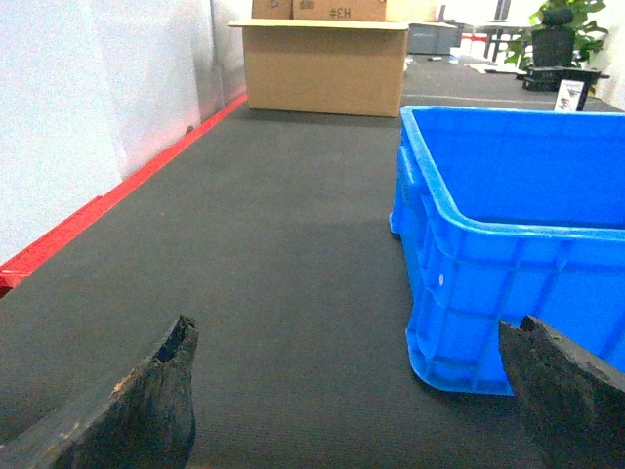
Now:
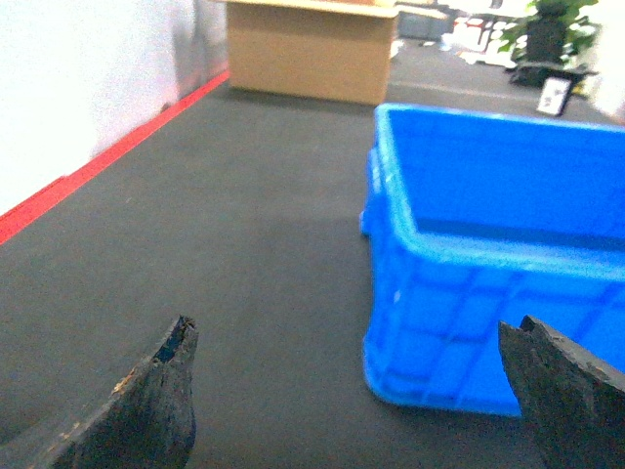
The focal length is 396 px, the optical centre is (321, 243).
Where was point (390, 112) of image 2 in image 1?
[414, 112]
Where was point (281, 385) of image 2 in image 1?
[327, 378]
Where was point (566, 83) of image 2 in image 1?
[581, 84]
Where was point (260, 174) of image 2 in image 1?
[286, 185]
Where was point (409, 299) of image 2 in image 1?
[455, 279]
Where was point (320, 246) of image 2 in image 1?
[352, 248]
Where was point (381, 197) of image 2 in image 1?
[418, 186]
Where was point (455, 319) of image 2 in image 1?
[503, 296]
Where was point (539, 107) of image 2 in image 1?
[556, 109]
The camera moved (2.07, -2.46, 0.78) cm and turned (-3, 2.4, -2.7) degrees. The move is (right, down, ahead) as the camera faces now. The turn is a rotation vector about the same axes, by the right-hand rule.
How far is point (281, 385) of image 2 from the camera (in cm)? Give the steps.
Same point in image 1: (327, 378)
Lens distortion: small
With the camera's turn undone = (327, 378) rotated by (3, -2.4, 2.7) degrees = (305, 355)
Disparity in y = 355 - 385 = -30 px
Pixels from centre = 355 - 243 = 112 px
Depth = (focal length · move down - pixels from centre · move ahead) / disparity = (396 · (-2.46) - 112 · 0.78) / (-30) = (-974.16 - 87.36) / (-30) = -1061.52 / (-30) = 35.4 cm
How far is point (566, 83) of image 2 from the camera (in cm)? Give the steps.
Same point in image 1: (581, 84)
Lens distortion: small
With the camera's turn undone = (581, 84) rotated by (3, -2.4, 2.7) degrees = (571, 76)
Disparity in y = 76 - 83 = -7 px, too small to triangulate
Estimated depth ≈ 114.8 cm
